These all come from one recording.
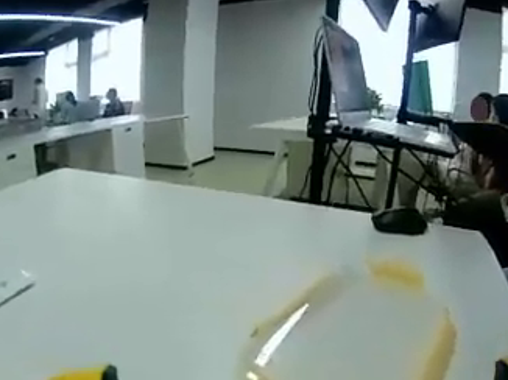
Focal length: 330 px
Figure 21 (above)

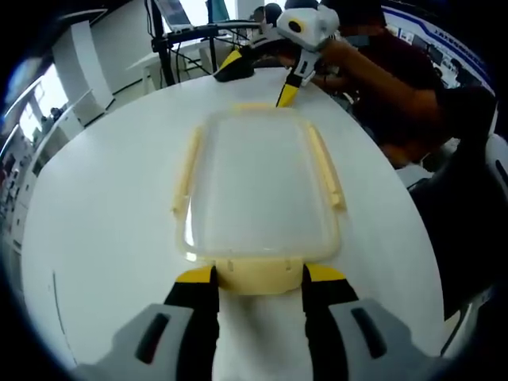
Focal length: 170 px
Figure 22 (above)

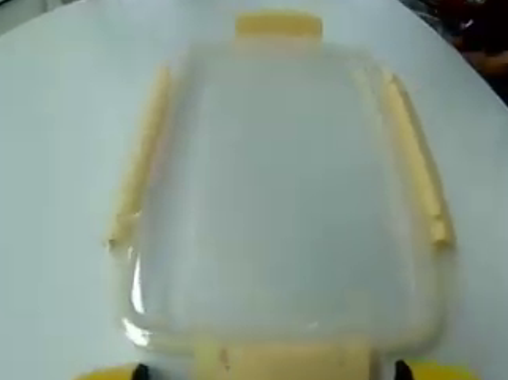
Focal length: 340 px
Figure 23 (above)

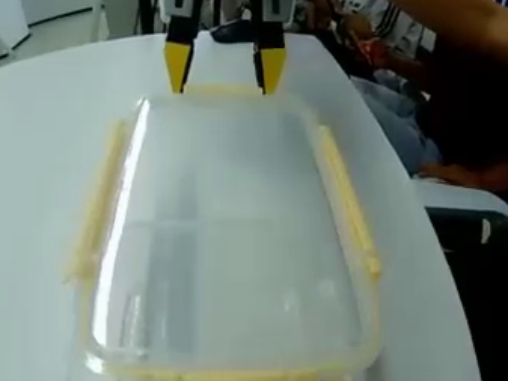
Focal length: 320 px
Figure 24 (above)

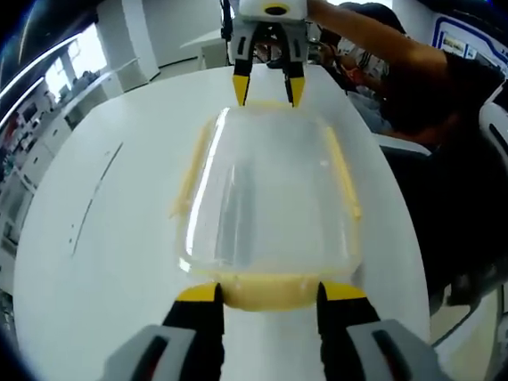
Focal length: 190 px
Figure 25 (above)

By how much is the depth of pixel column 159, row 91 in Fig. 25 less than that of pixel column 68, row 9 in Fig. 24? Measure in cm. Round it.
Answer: 300 centimeters
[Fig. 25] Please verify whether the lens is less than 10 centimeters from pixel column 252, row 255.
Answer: no
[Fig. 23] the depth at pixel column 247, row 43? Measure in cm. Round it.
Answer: 24 centimeters
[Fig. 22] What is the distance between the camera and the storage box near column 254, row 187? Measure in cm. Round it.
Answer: 16 centimeters
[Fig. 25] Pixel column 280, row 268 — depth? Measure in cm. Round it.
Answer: 17 centimeters
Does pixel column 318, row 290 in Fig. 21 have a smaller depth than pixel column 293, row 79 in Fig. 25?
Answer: no
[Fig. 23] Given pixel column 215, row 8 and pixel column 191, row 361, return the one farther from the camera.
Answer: pixel column 215, row 8
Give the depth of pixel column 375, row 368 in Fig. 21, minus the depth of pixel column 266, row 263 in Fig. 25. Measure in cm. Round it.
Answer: 5 centimeters
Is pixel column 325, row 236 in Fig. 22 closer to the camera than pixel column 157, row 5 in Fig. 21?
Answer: yes
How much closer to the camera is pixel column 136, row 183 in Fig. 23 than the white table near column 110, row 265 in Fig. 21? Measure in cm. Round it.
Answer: 24 centimeters
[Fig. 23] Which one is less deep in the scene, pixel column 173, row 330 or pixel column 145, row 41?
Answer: pixel column 173, row 330
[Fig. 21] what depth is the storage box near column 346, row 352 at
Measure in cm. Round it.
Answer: 25 centimeters
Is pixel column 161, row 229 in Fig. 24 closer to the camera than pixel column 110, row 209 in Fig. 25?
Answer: yes
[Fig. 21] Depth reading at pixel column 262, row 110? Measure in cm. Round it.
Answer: 499 centimeters
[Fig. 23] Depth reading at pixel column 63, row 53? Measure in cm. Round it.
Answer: 27 centimeters
